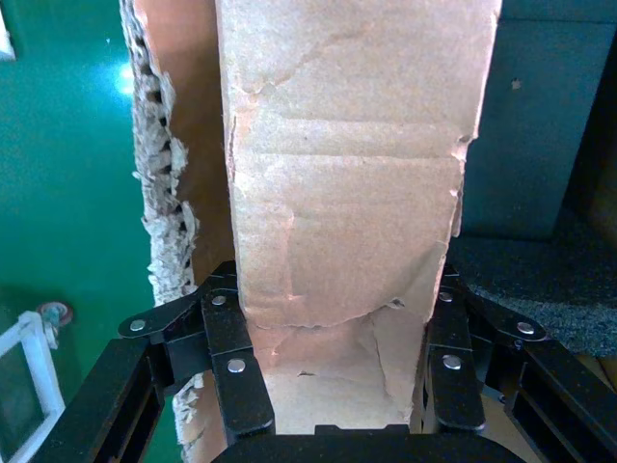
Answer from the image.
### Depth reading at the point at 183,33? Tell me briefly.
That's 122 millimeters.

### Depth reading at the ragged wall at 162,192? Tell me briefly.
That's 140 millimeters.

### Depth reading at the point at 577,247? Tell me briefly.
That's 349 millimeters.

### Depth reading at the point at 14,158? Tell me briefly.
That's 1129 millimeters.

### Depth reading at the point at 134,256? Tell me briefly.
That's 1225 millimeters.

### Depth reading at the point at 134,295? Tell me briefly.
That's 1310 millimeters.

### What's the z-distance of the point at 81,19 from the camera? Tell me briefly.
Somewhere near 906 millimeters.

